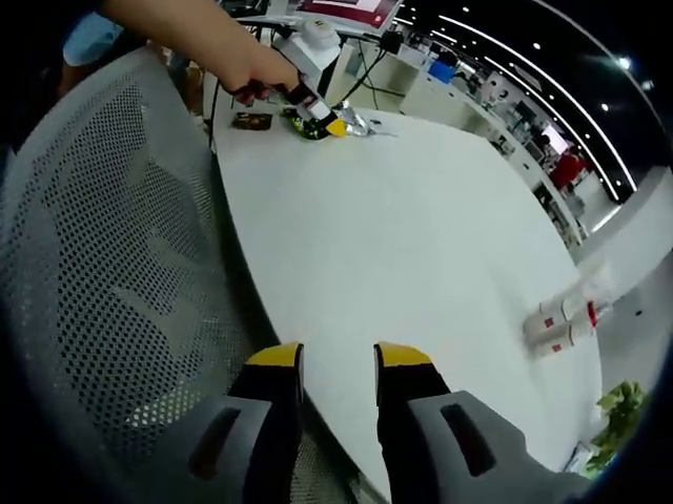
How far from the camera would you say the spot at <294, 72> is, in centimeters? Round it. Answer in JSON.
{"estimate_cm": 20}

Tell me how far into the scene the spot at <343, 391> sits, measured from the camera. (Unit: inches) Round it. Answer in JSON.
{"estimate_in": 6}

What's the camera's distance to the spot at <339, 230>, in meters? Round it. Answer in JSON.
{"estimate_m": 0.24}

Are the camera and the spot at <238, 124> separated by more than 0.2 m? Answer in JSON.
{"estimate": true}

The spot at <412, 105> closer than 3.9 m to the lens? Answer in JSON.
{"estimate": true}

